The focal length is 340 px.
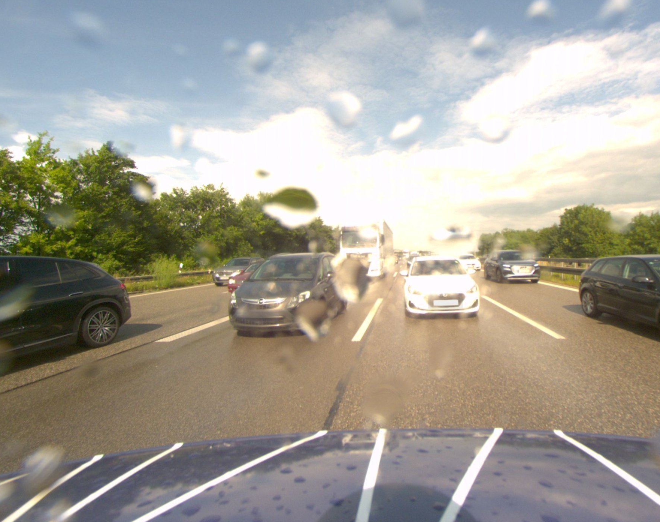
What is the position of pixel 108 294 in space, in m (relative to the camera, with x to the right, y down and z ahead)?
(-3.99, 0.61, 7.09)

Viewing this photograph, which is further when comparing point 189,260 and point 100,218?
point 189,260

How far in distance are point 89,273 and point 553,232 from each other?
81.2 m

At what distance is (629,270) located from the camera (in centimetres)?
581

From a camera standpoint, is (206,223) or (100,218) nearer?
(100,218)

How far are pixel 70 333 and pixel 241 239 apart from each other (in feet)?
100

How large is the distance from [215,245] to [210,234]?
5.53 ft

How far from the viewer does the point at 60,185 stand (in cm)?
2078

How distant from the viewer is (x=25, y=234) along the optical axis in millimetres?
20500

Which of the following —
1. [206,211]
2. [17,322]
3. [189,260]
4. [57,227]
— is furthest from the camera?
[206,211]

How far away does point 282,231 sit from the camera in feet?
146

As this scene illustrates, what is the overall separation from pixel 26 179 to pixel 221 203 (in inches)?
700

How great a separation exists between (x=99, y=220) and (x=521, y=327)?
26634 millimetres

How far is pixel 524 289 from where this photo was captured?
1318 cm

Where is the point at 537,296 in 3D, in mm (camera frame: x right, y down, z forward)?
(7365, 1277, 11024)

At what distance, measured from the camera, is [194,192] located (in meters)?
35.6

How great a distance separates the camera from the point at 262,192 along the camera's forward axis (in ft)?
153

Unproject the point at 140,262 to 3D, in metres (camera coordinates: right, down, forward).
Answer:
(-11.70, 0.07, 23.95)

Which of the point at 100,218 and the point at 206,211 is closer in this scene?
the point at 100,218

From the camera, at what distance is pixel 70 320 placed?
6361 millimetres

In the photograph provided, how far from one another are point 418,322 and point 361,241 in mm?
14860

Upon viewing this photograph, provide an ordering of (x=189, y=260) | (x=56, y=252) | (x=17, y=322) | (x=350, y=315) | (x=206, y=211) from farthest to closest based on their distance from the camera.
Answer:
1. (x=206, y=211)
2. (x=189, y=260)
3. (x=56, y=252)
4. (x=350, y=315)
5. (x=17, y=322)

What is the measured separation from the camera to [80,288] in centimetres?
678
